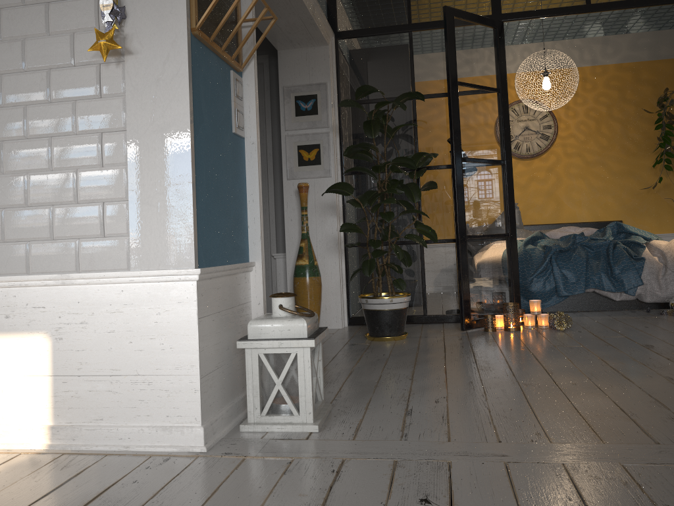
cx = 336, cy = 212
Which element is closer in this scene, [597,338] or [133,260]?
[133,260]

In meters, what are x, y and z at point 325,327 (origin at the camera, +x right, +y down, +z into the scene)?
(-0.05, 0.45, 2.31)

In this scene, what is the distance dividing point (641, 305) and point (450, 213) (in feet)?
5.81

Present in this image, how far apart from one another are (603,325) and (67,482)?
3.54 m

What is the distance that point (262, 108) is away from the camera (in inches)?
199

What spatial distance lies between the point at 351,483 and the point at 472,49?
3479mm

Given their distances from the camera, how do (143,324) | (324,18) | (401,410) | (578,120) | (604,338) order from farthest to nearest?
(578,120), (324,18), (604,338), (401,410), (143,324)

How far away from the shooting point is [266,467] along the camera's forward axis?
174cm

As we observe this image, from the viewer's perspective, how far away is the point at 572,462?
5.46 ft

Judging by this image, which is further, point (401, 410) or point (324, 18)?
point (324, 18)

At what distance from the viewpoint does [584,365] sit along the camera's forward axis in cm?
288

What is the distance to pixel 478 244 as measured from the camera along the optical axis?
165 inches

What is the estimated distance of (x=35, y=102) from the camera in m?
2.05

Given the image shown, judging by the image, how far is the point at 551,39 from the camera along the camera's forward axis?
22.8 ft

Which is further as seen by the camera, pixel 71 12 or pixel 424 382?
pixel 424 382

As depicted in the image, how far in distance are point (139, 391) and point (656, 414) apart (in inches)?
71.3

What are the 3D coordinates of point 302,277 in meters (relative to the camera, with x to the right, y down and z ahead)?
(-0.25, 0.47, 4.26)

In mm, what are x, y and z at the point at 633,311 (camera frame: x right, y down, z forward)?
(2377, 791, 4667)

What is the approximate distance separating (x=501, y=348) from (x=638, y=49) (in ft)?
16.7

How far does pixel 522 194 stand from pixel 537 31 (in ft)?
6.17

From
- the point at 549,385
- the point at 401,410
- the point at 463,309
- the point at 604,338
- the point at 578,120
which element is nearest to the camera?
the point at 401,410

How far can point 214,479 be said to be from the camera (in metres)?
1.66

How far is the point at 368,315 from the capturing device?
3879 mm
